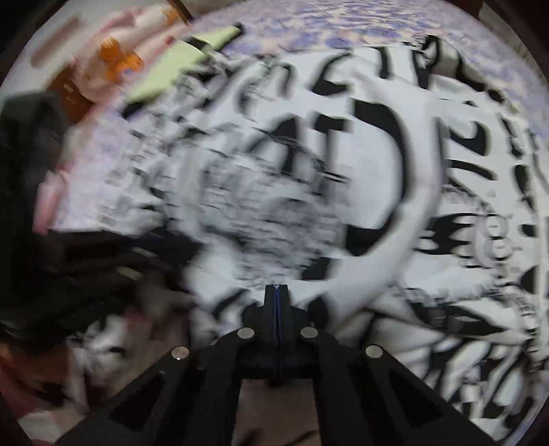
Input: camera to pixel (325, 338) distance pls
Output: Approximately 7.6 cm.
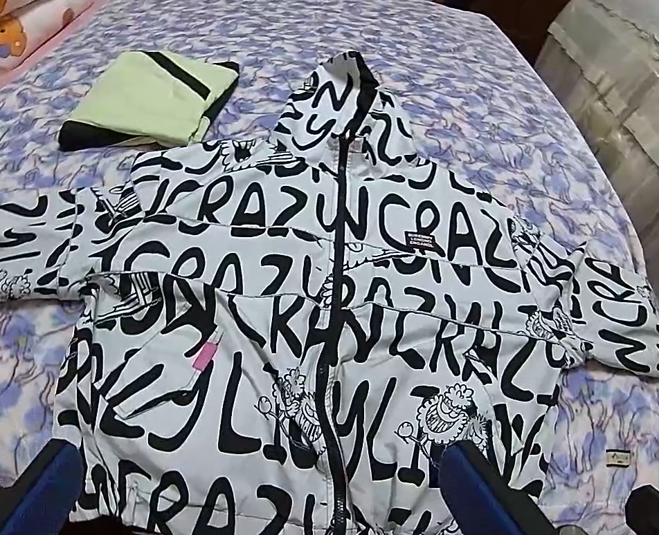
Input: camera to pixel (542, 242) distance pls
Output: Approximately 63.1 cm.
